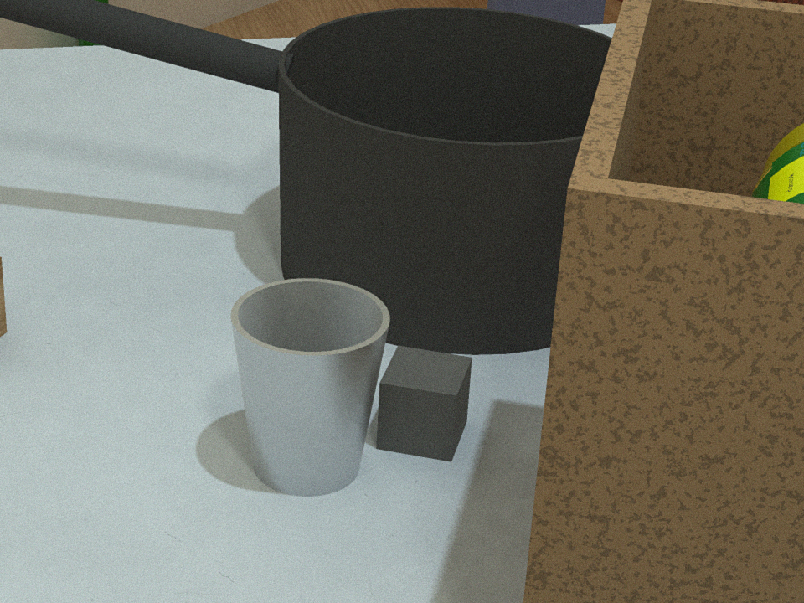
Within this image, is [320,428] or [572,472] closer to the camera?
[572,472]

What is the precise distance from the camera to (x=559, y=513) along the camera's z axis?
0.531 meters

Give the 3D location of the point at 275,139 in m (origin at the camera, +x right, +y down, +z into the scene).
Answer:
(-0.081, -0.103, 1.059)

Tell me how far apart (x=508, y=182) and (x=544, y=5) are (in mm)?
1877

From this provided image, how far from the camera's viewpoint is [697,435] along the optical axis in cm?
50.7

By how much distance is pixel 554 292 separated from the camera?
82.4 cm

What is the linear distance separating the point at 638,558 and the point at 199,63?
17.01 inches

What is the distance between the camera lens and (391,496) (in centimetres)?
71.9

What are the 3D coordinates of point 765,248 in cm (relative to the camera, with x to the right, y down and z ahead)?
(10.4, -1.5, 47.4)

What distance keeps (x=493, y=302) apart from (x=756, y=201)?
0.345 m

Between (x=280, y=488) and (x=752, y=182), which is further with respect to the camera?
(x=280, y=488)

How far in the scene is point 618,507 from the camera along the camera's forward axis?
0.525 meters

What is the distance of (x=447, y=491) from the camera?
0.725m

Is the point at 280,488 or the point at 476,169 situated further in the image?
the point at 476,169

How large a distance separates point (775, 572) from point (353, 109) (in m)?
0.490

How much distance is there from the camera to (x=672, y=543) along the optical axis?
527 mm

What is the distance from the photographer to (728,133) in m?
0.660

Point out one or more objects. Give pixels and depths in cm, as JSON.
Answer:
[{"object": "cube", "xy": [423, 403], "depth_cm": 73.4}, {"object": "pot", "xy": [397, 193], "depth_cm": 79.3}]
